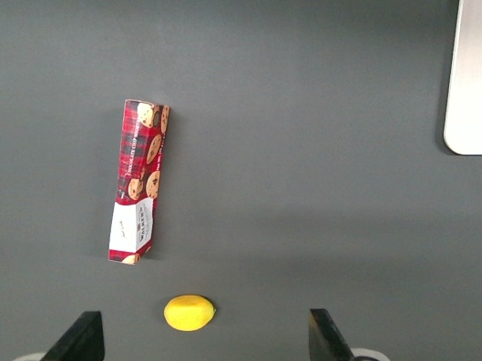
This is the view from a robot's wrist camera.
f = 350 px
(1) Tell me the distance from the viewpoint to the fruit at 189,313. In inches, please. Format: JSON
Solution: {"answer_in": 21.9}
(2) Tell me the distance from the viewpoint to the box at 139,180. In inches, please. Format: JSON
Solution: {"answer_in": 19.1}
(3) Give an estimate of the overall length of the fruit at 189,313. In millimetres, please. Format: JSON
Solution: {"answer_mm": 83}
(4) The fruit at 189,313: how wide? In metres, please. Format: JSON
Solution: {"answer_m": 0.057}
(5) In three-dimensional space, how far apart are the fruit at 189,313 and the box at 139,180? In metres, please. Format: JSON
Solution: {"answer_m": 0.227}
